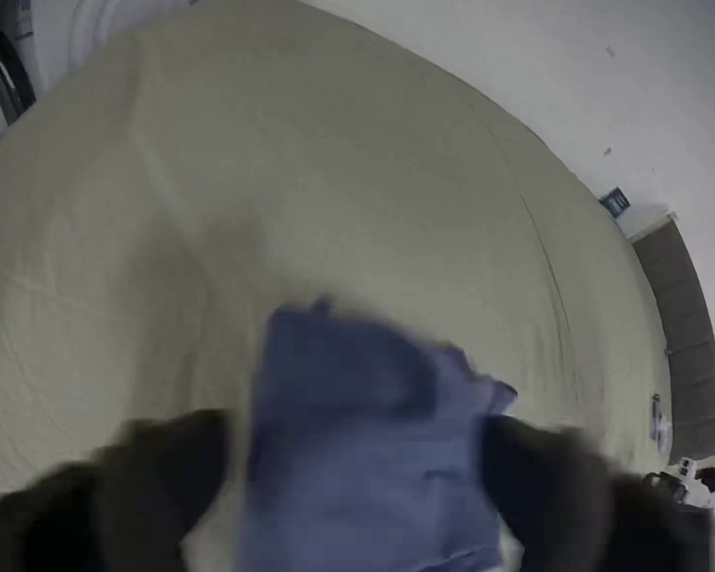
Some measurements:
Q: camera to point (224, 259) distance pls
A: 199 mm
Q: What's the depth of point (294, 266) in this frame?
A: 220 mm
Q: How far is point (440, 106) located from point (495, 75)?
A: 467 mm
Q: Say the depth of point (495, 75).
A: 663 mm
